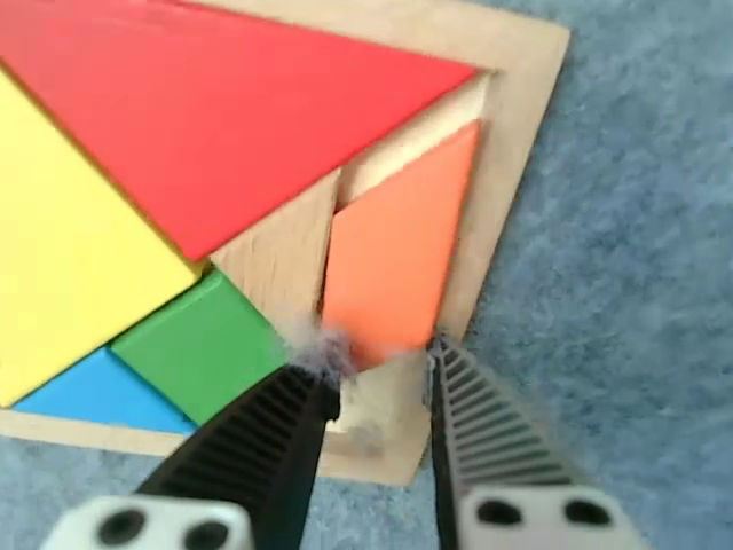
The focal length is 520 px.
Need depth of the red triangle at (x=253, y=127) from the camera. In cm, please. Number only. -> 9.5
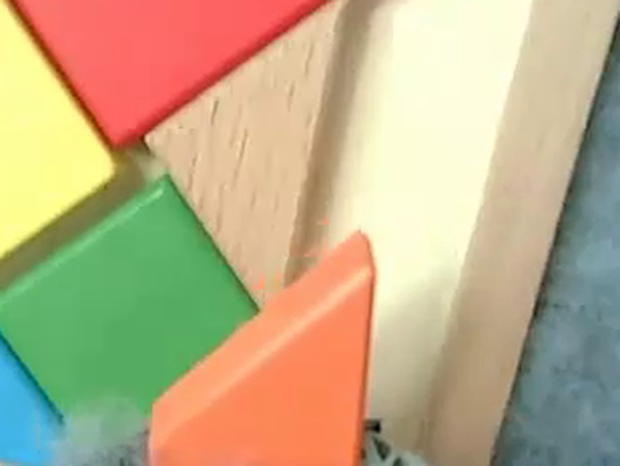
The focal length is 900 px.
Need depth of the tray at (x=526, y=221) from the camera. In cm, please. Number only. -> 13.0
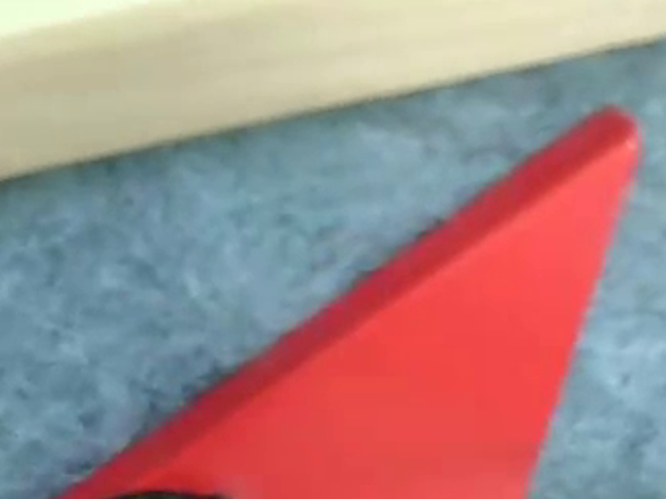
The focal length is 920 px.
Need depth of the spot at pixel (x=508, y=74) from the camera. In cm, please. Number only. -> 8.7
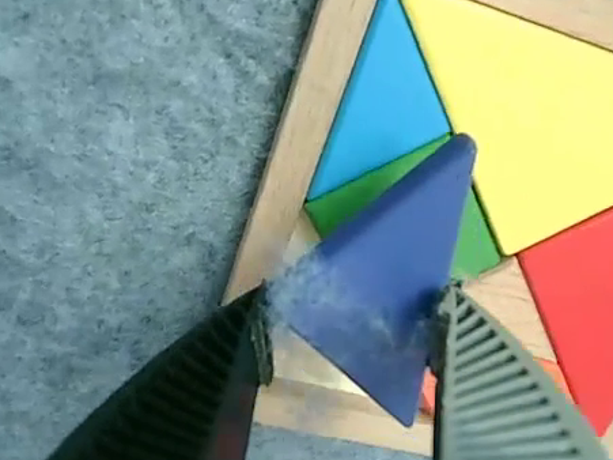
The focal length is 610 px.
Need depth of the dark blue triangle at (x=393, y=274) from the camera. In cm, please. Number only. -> 11.6
